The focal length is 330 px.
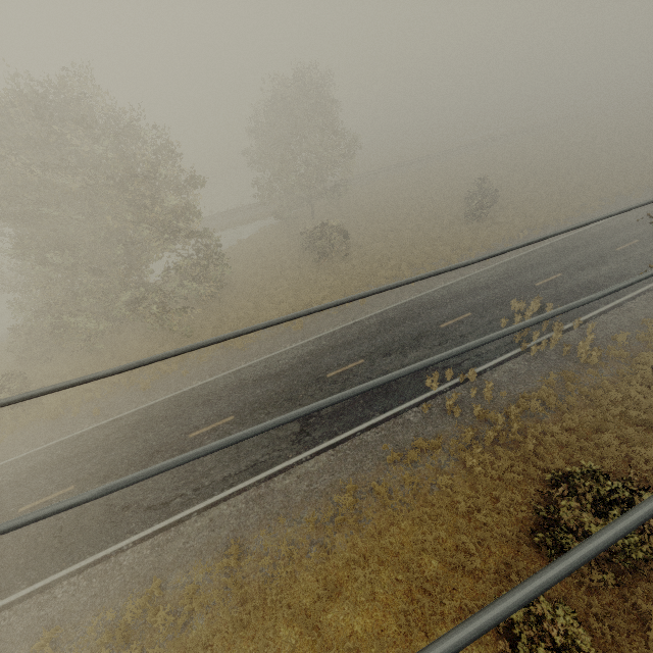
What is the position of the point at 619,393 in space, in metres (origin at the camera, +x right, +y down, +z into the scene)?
(12.49, 2.84, 13.90)

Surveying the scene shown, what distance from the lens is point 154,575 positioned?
446 inches

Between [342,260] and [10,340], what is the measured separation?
2826cm

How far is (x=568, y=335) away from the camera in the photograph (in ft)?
57.3

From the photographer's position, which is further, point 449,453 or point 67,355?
point 67,355

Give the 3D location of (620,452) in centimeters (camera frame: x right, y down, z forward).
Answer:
(1123, 481, 1245)

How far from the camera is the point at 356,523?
38.0 ft

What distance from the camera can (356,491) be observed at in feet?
42.1

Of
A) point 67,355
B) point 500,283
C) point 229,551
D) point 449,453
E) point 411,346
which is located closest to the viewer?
point 229,551

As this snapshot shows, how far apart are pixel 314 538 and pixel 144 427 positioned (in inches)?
417

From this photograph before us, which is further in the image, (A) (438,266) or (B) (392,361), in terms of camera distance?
(A) (438,266)

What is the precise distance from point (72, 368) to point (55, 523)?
1178 cm

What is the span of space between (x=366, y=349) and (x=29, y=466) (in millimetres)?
18027

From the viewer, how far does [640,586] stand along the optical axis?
9461 millimetres

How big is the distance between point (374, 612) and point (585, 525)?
6599 mm

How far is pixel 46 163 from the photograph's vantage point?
1431 cm

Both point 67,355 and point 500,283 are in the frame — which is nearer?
point 500,283

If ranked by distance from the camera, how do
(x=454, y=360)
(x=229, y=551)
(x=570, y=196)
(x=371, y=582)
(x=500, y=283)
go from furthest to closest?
(x=570, y=196), (x=500, y=283), (x=454, y=360), (x=229, y=551), (x=371, y=582)

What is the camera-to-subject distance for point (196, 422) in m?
16.5

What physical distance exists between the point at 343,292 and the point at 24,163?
18.5 meters

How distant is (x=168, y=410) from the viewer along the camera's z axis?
17500mm
